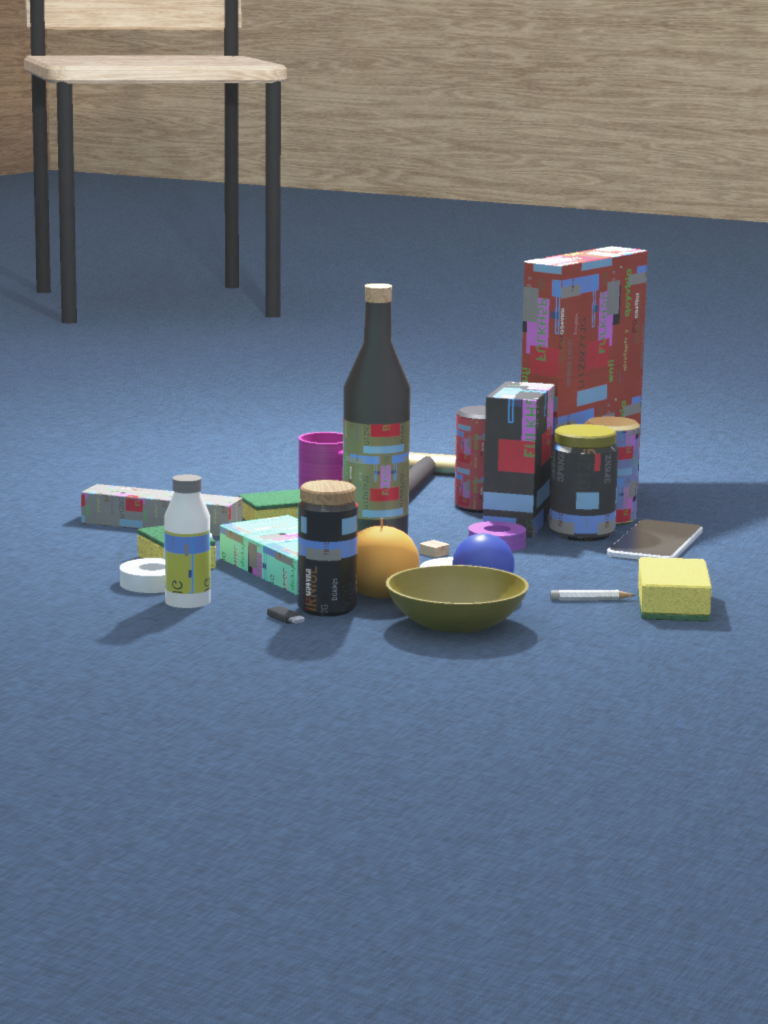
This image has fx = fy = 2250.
* **camera depth of the sponge located at x=674, y=589:** 2.31 m
* **depth of the plug located at x=285, y=615:** 2.29 m
* **the surface at x=341, y=736 or the bowl located at x=457, y=589 in front:** The surface at x=341, y=736
* **the bottle located at x=187, y=545 camera distance:** 2.32 m
* **the surface at x=191, y=515 distance from viewpoint:** 2.32 m
* **depth to the surface at x=461, y=563:** 2.37 m
* **the surface at x=287, y=498 distance from viewpoint:** 2.70 m
